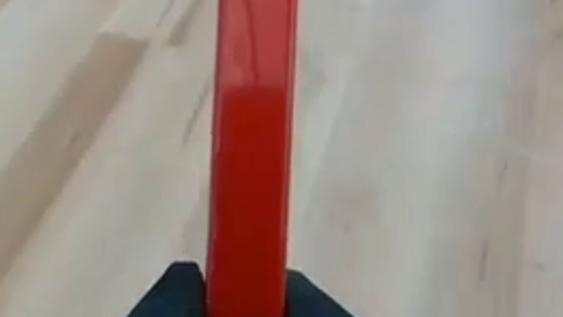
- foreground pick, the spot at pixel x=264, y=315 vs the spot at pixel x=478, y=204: The spot at pixel x=264, y=315
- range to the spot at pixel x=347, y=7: 15.0 in
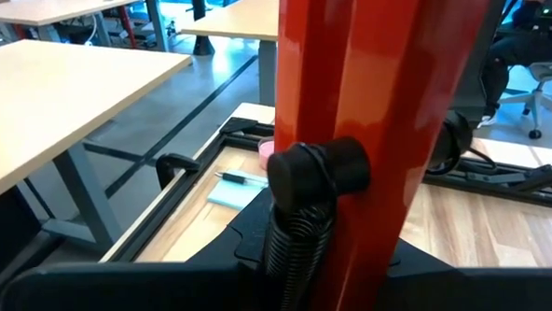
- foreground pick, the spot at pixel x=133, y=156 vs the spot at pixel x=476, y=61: The spot at pixel x=476, y=61
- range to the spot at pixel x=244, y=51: 137.6 in
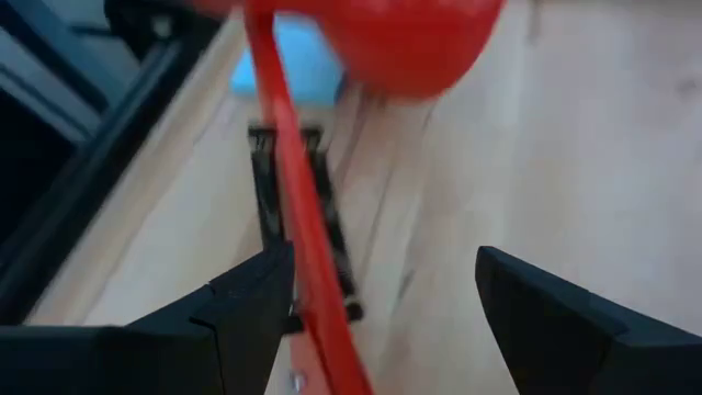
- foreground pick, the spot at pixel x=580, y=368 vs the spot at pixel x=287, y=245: The spot at pixel x=580, y=368
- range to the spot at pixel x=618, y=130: 7.9 in
